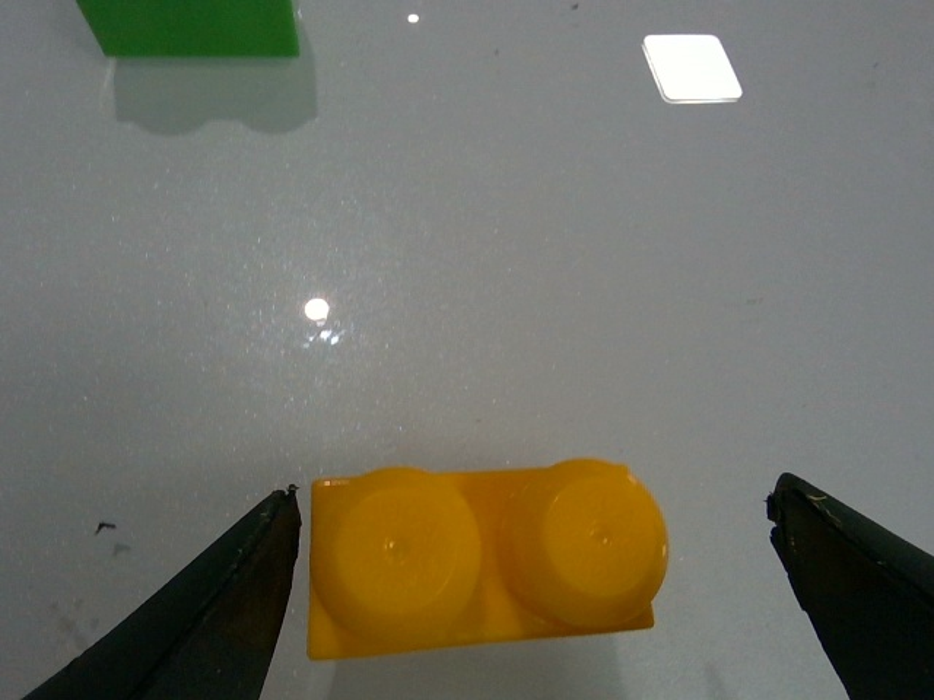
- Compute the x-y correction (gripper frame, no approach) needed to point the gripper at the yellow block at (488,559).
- Just 0.005 meters to the left and 0.006 meters down.
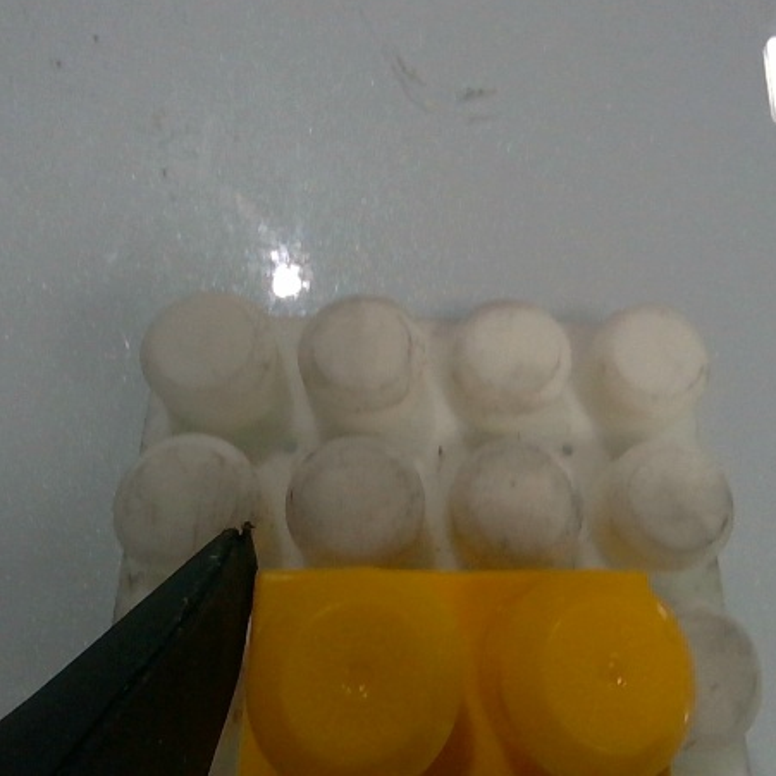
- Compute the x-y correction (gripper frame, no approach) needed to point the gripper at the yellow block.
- Just 0.007 meters to the left and 0.009 meters down.
